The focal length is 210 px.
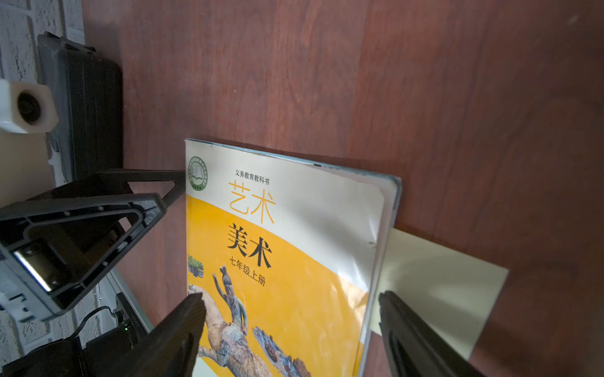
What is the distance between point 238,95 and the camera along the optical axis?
0.157m

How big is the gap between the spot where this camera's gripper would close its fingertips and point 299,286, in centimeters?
4.2

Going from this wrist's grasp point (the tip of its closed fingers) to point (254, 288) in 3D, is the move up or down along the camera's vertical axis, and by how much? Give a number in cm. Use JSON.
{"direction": "down", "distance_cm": 2.3}

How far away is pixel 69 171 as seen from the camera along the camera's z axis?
0.306 m

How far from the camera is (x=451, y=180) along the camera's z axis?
3.42 inches

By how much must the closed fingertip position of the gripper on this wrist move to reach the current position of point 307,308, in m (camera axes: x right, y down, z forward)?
(0.008, 0.022, 0.040)

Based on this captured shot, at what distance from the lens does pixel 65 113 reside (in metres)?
0.280

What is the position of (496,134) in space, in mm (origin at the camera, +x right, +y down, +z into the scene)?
(74, -18, 77)

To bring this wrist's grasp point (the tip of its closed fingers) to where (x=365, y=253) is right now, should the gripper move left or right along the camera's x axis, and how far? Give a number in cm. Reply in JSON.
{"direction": "right", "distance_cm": 3.6}

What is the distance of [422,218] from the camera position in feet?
0.310

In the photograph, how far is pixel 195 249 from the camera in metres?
0.213

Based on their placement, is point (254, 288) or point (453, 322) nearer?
point (453, 322)

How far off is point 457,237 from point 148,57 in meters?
0.326

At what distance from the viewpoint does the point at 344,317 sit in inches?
4.72

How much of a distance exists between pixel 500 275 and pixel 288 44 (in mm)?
146

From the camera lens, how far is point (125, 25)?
0.906 feet

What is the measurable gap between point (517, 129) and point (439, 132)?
0.023m

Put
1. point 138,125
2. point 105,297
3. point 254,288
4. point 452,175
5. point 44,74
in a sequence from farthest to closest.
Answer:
point 105,297, point 44,74, point 138,125, point 254,288, point 452,175

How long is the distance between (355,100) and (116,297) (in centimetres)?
57.0

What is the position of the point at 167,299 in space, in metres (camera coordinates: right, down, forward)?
(-0.174, 0.145, 0.290)

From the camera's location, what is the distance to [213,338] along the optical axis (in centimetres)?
21.4

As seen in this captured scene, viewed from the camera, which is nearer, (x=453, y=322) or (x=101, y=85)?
(x=453, y=322)

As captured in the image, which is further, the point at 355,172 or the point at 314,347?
the point at 314,347

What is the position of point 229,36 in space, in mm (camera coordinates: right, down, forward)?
(-47, -103, 156)

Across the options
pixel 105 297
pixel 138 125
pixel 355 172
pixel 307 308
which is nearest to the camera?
pixel 355 172

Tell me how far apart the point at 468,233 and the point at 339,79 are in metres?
0.088

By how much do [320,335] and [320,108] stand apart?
0.128 m
